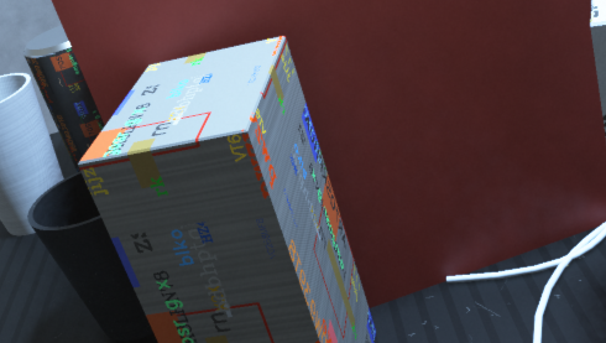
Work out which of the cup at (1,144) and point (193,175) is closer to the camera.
Point (193,175)
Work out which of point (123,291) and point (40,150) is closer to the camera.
Point (123,291)
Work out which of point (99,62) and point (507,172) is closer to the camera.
Point (99,62)
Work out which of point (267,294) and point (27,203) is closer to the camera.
Point (267,294)
